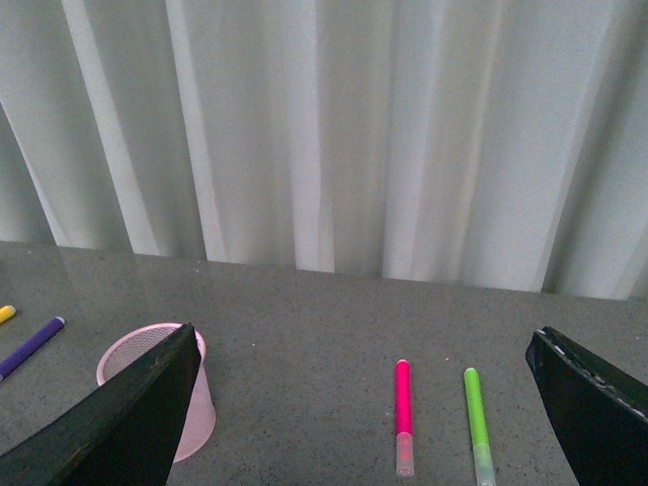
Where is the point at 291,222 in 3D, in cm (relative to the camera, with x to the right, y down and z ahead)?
(-5.5, -4.3, 67.4)

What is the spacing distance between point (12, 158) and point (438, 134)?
70.5 cm

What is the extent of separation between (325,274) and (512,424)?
342mm

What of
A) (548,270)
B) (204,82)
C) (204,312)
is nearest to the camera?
(204,82)

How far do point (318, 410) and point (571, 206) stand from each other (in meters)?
0.450

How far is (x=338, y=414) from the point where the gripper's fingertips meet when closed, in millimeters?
354

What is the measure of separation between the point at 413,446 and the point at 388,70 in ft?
1.489

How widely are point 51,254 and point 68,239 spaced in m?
0.039

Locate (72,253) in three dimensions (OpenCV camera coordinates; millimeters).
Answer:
(-456, 10, 725)

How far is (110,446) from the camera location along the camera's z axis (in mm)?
67

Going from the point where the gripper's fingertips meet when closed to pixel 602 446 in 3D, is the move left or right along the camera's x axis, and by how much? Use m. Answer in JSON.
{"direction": "right", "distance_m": 0.045}

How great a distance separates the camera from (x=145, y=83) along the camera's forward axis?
58.8 cm

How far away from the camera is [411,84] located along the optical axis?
50.9cm

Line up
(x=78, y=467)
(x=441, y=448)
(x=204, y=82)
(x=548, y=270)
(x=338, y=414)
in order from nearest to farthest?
1. (x=78, y=467)
2. (x=441, y=448)
3. (x=338, y=414)
4. (x=204, y=82)
5. (x=548, y=270)

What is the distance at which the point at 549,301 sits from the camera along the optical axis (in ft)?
1.910

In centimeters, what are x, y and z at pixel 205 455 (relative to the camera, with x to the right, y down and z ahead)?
(-11.4, 19.8, 38.3)

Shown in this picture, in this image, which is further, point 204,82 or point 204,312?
point 204,312

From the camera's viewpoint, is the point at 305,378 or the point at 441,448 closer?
the point at 441,448

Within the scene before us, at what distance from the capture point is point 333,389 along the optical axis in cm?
44.9

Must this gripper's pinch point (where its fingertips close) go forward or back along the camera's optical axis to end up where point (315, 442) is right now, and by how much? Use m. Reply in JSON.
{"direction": "forward", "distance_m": 0.292}

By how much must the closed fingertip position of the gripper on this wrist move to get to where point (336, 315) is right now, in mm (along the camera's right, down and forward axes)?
(10, 72, 463)

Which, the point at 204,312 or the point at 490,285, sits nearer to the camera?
the point at 204,312

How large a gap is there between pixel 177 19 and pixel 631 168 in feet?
1.961

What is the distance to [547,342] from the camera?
0.092m

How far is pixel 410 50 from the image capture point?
494mm

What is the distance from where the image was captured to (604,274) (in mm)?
579

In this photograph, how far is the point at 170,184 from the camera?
677 mm
